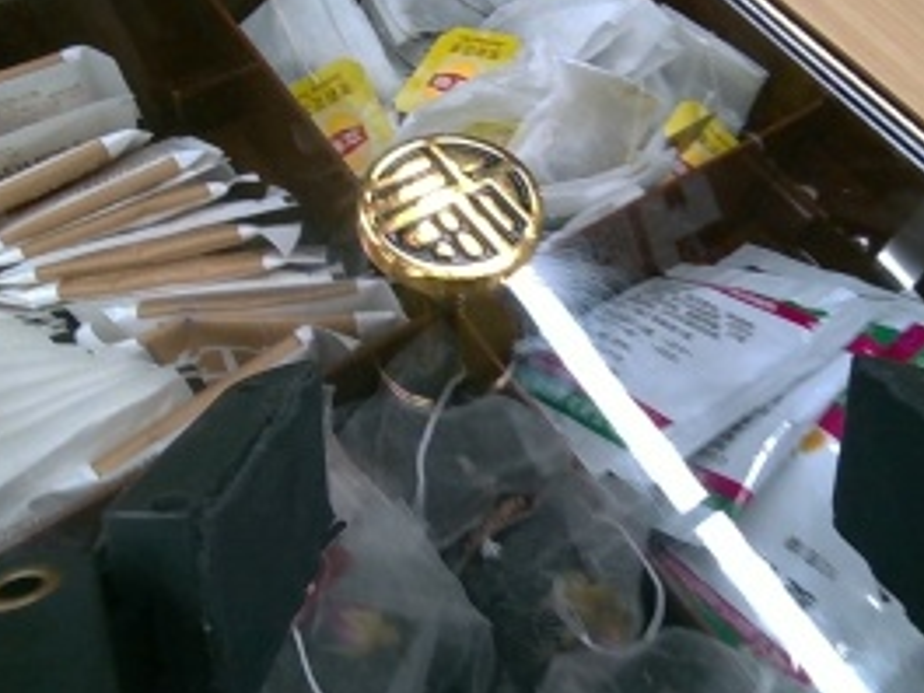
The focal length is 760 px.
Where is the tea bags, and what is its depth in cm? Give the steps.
Location: (516, 596)
Endpoints: (461, 407), (582, 648)
Size in the image = sqrt((582 - 461)**2 + (648 - 407)**2) = 270 px
True size ~ 4.8 cm
Depth = focal length * true size / size in the image = 760 * 4.8 / 270 = 13.5 cm
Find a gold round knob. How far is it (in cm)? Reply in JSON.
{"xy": [453, 215], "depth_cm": 13.0}
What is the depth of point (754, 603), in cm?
14.9
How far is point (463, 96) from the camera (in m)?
0.182
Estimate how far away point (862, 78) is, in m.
0.197
